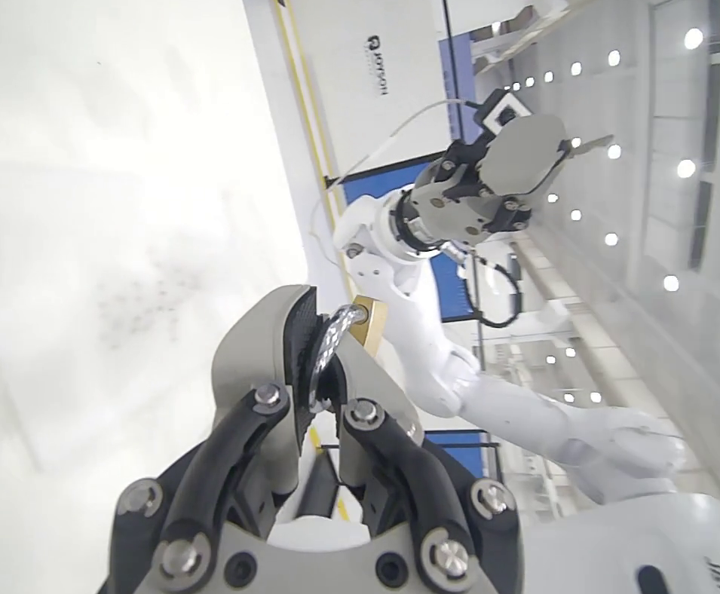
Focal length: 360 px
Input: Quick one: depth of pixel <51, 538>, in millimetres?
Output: ~201 mm.
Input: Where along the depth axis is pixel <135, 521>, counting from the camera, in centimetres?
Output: ~6.4 cm.
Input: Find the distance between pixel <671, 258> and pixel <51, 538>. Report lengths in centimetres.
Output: ~614.6 cm.
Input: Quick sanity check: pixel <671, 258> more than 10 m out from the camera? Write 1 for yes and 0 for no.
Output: 0
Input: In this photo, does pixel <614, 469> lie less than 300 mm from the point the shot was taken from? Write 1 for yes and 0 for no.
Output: 0
